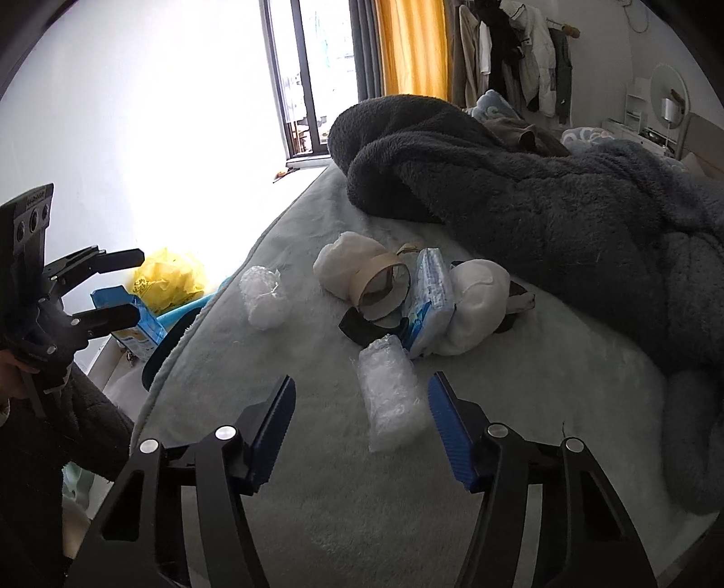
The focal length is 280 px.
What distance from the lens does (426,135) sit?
30.1 centimetres

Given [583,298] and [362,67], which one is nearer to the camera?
[583,298]

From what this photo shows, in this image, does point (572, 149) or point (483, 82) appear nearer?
point (572, 149)

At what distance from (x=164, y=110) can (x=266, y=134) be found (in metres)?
1.04

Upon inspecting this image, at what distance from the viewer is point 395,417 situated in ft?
0.44

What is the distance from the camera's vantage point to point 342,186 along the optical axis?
47.2 centimetres

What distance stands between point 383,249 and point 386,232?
0.371 ft

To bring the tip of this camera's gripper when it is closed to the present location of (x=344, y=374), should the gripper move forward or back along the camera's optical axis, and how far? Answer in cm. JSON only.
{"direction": "forward", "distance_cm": 6.1}

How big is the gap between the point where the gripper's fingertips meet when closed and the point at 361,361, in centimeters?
4.5

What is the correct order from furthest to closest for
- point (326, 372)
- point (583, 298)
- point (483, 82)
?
point (483, 82), point (583, 298), point (326, 372)

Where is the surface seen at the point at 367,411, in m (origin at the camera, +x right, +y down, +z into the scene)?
(0.003, 0.061, 0.153)

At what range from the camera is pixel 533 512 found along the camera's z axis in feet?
0.34

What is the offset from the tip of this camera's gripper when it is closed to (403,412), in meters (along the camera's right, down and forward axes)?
(0.020, 0.018, 0.004)

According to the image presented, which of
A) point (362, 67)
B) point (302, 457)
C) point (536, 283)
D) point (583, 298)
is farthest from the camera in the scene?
point (362, 67)

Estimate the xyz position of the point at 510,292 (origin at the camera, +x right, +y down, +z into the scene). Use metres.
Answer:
(0.120, -0.010, 0.202)

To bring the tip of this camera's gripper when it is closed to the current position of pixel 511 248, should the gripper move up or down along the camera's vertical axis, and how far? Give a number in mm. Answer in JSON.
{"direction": "up", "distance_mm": 96}

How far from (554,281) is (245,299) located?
0.30 meters

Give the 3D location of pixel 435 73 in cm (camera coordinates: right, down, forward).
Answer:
(48.6, -153.3, 131.0)

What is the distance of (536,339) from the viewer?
203 millimetres

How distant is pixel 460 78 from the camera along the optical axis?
116.3 cm

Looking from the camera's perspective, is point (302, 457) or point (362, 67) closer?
point (302, 457)

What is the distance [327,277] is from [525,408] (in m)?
0.19

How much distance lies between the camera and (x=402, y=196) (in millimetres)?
345

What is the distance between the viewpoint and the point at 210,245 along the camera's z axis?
132.8cm

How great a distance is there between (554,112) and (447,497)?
2.15 m

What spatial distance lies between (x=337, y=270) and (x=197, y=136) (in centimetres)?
150.3

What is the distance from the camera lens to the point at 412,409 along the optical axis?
0.440 feet
